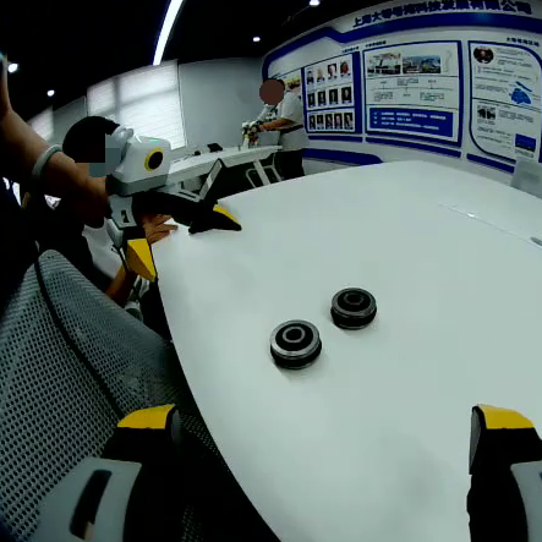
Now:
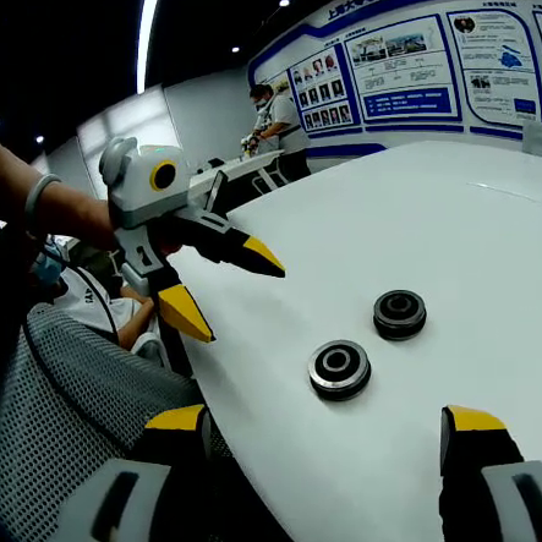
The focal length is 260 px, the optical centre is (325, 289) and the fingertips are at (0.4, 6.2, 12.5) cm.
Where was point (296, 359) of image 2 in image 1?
[260, 329]
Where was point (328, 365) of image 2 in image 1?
[286, 337]
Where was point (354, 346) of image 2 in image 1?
[310, 326]
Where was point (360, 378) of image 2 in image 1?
[311, 351]
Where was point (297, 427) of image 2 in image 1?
[254, 385]
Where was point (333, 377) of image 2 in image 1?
[289, 347]
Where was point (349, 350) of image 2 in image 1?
[305, 328]
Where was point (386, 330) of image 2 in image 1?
[339, 319]
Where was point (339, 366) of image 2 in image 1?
[295, 339]
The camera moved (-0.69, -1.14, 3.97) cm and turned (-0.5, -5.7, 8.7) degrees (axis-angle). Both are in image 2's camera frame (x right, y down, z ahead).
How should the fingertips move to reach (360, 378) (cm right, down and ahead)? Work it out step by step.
Same point in image 1: (311, 351)
Lens distortion: too large to triangulate
Depth ≈ 16.1 cm
Right of the camera ≈ 2.3 cm
Down from the camera ≈ 5.8 cm
From the fingertips = (right, down, depth) - fingertips = (2.3, 5.8, 16.1) - (0.4, 6.2, 12.5) = (1.9, -0.4, 3.6) cm
Between the fingers? no
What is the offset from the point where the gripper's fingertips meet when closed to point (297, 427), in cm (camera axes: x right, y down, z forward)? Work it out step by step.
Same point in image 1: (254, 385)
Lens distortion: too large to triangulate
Depth ≈ 15.7 cm
Right of the camera ≈ -1.9 cm
Down from the camera ≈ 9.3 cm
From the fingertips = (right, down, depth) - fingertips = (-1.9, 9.3, 15.7) - (0.4, 6.2, 12.5) = (-2.3, 3.1, 3.2) cm
Between the fingers? no
